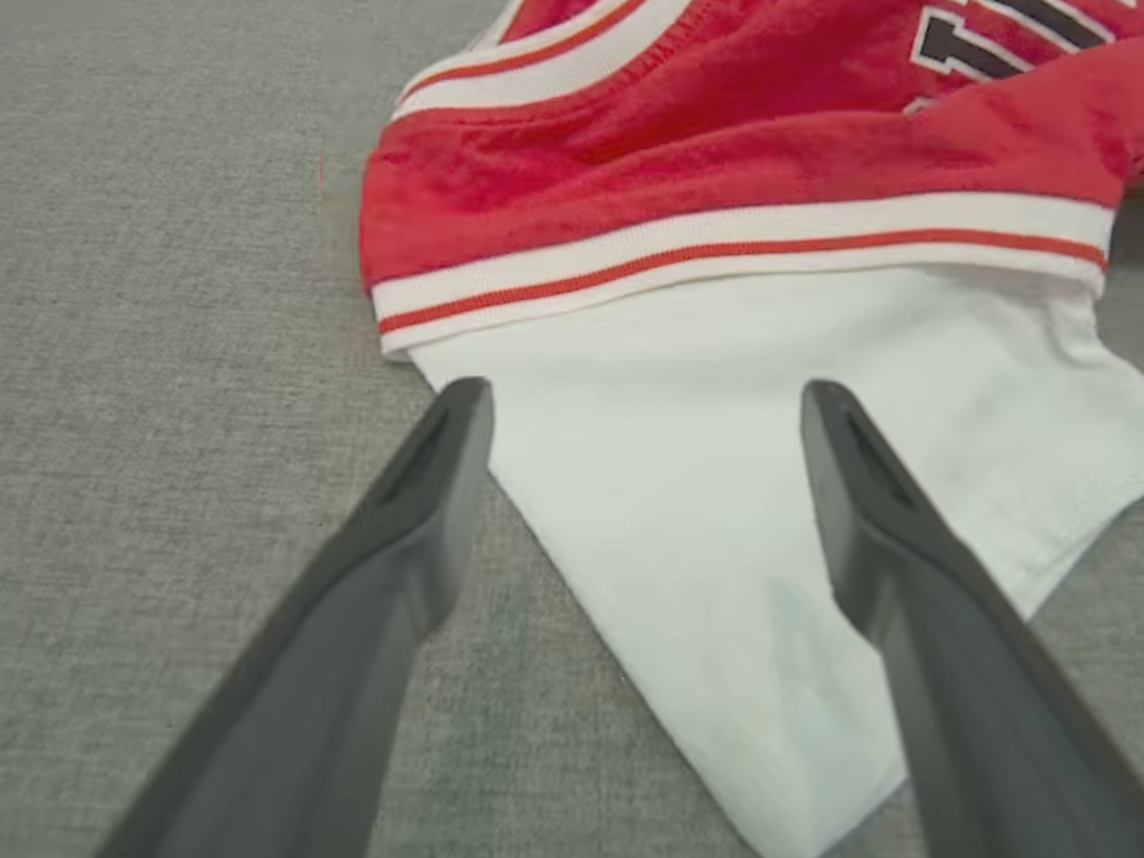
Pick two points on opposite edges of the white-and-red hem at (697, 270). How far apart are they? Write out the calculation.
True size ≈ 16.0 cm
Opposite edges: (373, 298), (1110, 235)
Apparent size = √((1110 − 373)² + (298 − 235)²) = 740 px
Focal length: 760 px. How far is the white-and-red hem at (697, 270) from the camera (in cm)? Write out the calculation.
Distance = focal length × true size / apparent size = 760 × 16.0 / 740 = 16.4 cm
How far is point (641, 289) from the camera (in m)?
0.17
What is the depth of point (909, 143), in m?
0.17
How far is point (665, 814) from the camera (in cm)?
11.5
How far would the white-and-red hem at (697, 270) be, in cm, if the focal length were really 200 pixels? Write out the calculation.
Distance = focal length × true size / apparent size = 200 × 16.0 / 740 = 4.3 cm
